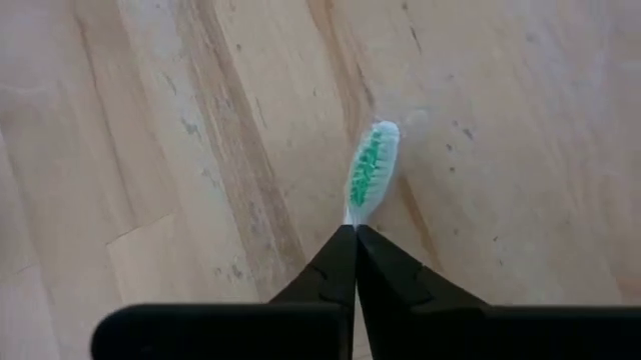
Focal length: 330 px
Query: Tell me if point x=607, y=314 is farther away than point x=596, y=51. Format: JSON
Result: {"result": false}
Query: Camera-wise, point x=195, y=159 or point x=39, y=153, which is closer? Format: JSON
Result: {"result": "point x=195, y=159"}
Query: what's the real distance point x=195, y=159 to point x=426, y=53
In inches, please. Format: JSON
Result: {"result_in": 4.1}
Query: I need to know if point x=426, y=53 is closer than 3 inches to the camera. Format: JSON
Result: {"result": false}
Query: Please report the distance between the lens and point x=23, y=77. In inches, please. Format: JSON
Result: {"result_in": 6.9}
Query: Determine whether point x=76, y=100 is positioned at a distance of less than 3 inches from the camera. Format: JSON
Result: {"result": false}
Query: Measure point x=607, y=314 to point x=596, y=51, straight line. In inches, please. Format: JSON
Result: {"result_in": 4.1}
